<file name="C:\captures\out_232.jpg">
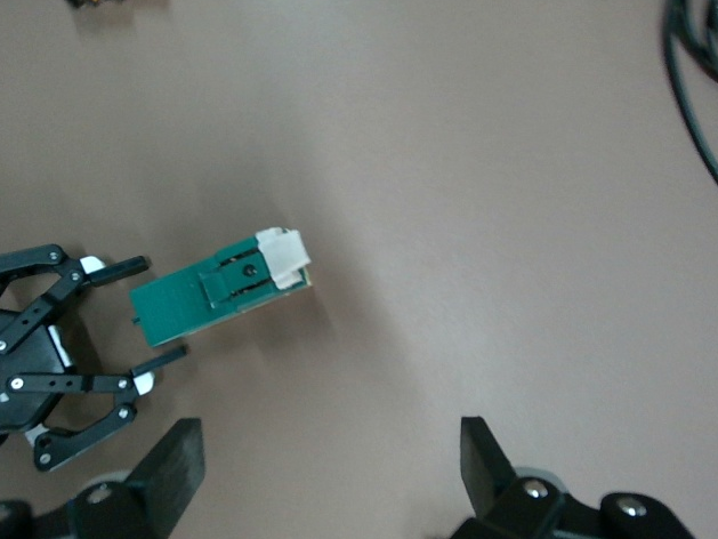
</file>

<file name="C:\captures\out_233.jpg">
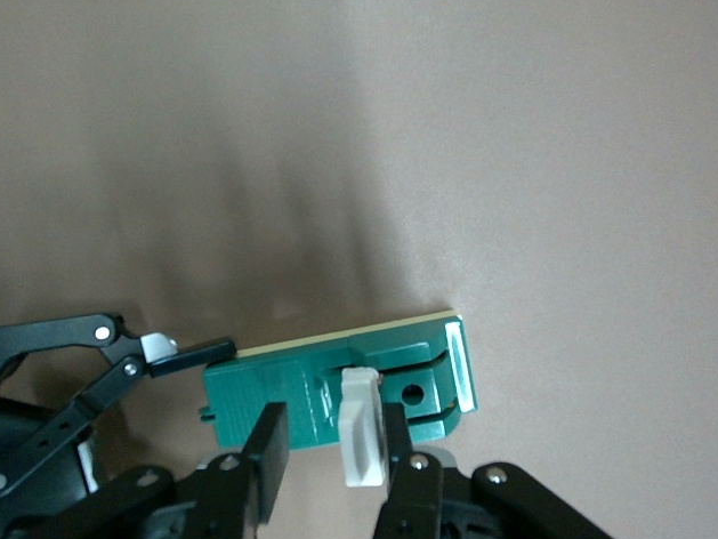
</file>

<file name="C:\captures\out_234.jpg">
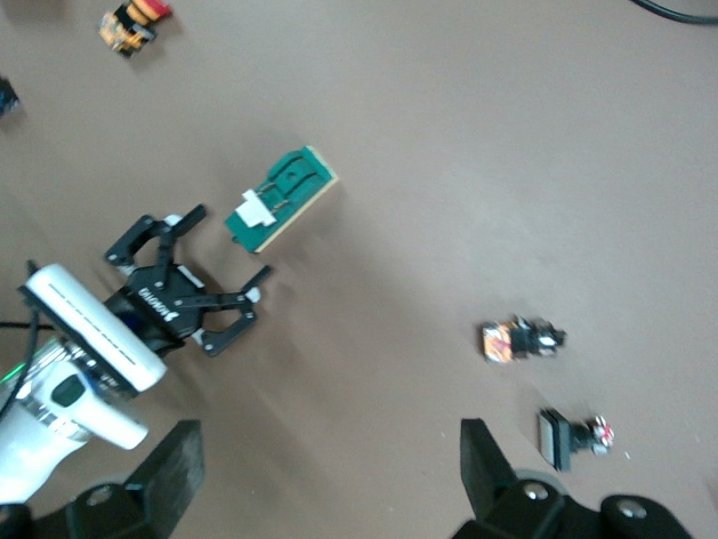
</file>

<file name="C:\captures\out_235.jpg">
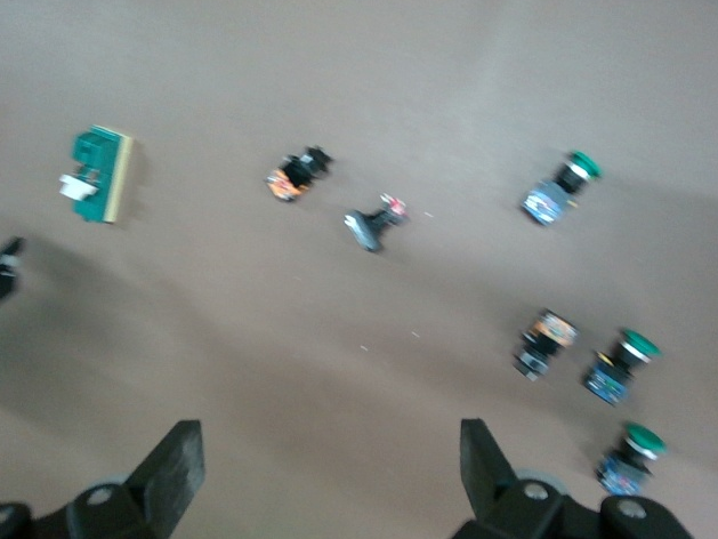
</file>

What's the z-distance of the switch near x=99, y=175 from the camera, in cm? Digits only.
57.0
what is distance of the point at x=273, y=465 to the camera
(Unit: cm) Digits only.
61.4
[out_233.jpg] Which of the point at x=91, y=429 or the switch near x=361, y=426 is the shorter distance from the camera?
switch near x=361, y=426
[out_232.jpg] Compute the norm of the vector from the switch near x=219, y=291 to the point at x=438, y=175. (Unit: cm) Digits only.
18.2
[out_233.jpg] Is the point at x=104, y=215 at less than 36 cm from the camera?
Yes.
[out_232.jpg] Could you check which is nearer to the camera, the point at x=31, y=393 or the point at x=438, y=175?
point at x=31, y=393
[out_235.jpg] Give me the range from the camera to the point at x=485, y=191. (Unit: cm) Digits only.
49.8
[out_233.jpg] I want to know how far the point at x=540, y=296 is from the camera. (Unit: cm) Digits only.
22.1
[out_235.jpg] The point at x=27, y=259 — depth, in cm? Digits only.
65.7
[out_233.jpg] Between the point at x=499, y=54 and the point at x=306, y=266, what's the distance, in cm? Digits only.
14.1
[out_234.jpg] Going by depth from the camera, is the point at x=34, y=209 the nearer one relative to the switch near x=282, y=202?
No.
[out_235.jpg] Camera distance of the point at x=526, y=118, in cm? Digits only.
47.8
